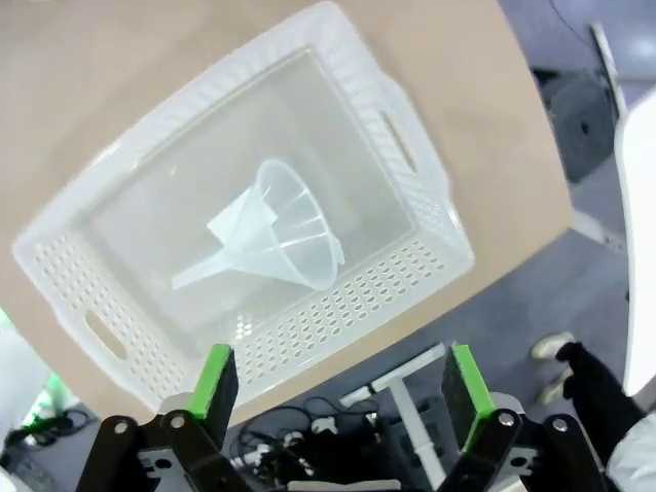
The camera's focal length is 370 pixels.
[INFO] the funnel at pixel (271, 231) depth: 31.4 cm
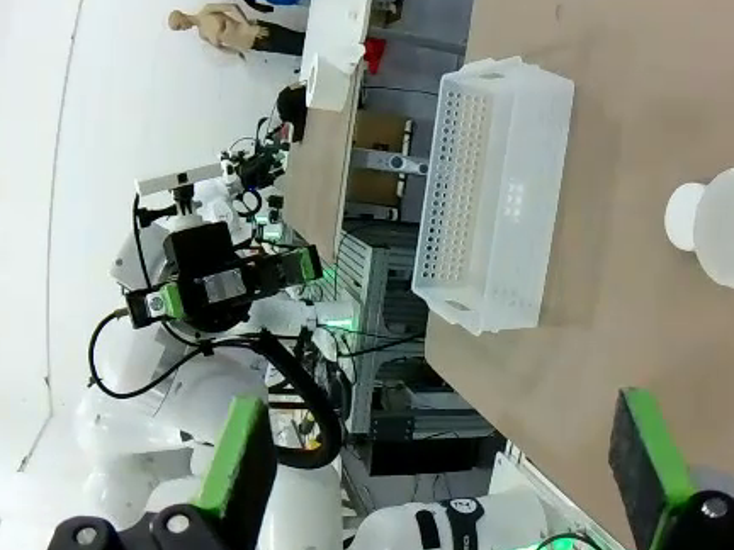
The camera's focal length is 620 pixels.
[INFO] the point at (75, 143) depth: 412.7 cm
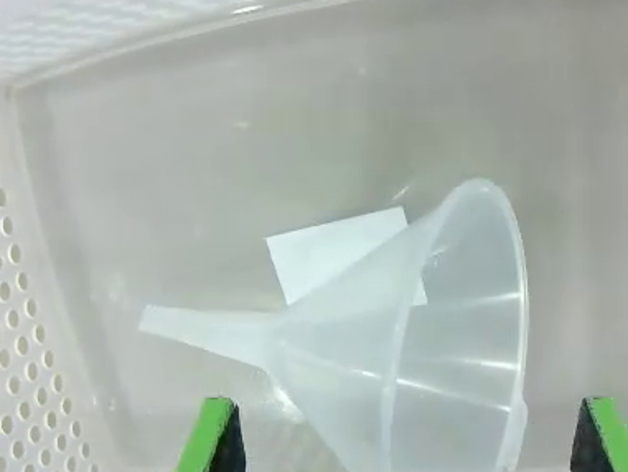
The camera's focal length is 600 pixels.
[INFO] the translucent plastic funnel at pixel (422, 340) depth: 21.2 cm
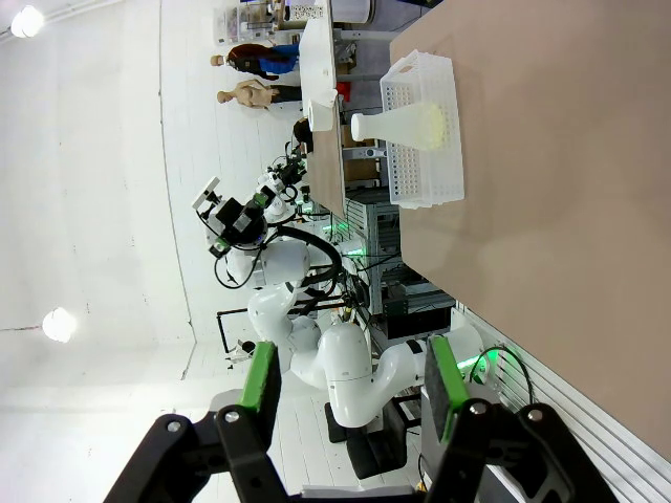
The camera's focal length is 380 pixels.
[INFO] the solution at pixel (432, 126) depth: 64.8 cm
